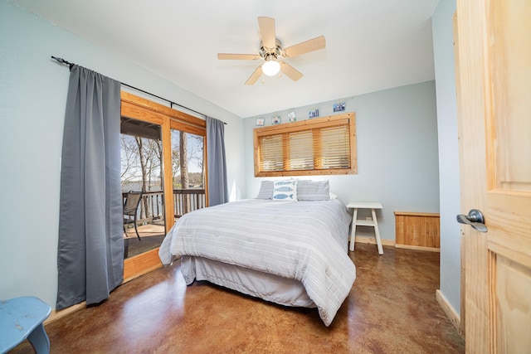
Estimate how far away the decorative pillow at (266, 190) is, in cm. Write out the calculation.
Edge pixels: (265, 180), (265, 199)
Physical size ~ 34.1 cm
Apparent size = 199 - 180 = 19 px
Focal length ~ 180 px
Distance = focal length * physical size / apparent size = 180 * 34.1 / 19 = 323.1 cm
